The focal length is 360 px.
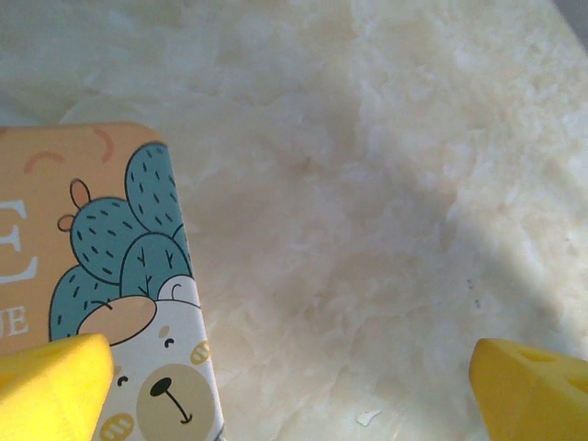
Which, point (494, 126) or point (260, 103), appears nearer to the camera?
point (260, 103)

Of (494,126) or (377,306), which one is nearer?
(377,306)

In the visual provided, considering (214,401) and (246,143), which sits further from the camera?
(246,143)

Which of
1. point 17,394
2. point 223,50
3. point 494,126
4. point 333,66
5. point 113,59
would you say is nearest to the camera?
point 17,394

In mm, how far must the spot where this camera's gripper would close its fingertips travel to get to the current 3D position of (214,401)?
37

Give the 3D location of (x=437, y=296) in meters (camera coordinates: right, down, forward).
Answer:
(0.101, 0.049, 0.242)

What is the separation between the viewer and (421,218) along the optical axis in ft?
0.833

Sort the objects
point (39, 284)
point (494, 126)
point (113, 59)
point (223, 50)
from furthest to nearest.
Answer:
point (494, 126) → point (223, 50) → point (113, 59) → point (39, 284)

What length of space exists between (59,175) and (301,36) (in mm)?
205

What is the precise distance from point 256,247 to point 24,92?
0.478 ft

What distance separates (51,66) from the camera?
193mm

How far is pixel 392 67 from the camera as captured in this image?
28.2 centimetres

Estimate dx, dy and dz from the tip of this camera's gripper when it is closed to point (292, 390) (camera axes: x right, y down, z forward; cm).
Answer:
(0.2, 5.5, 10.0)

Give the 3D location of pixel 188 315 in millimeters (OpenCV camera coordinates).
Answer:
(-32, 30, 117)

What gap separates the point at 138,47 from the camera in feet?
0.699

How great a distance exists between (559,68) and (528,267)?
0.230 m

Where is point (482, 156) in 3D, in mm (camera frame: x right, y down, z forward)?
(159, -55, 293)

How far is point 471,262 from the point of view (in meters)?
0.260

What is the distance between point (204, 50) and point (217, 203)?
0.333 ft

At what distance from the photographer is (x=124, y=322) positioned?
0.110m

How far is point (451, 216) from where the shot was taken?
0.867ft

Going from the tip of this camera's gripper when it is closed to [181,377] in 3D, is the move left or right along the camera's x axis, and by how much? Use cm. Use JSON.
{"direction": "left", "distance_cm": 3.4}

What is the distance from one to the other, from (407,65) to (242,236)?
0.656 feet

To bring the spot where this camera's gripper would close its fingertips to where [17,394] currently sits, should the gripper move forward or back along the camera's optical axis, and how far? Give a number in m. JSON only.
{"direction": "back", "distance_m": 0.030}

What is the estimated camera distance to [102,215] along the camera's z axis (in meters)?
0.115

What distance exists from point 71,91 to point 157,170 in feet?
0.368

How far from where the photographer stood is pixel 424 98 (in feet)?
0.938
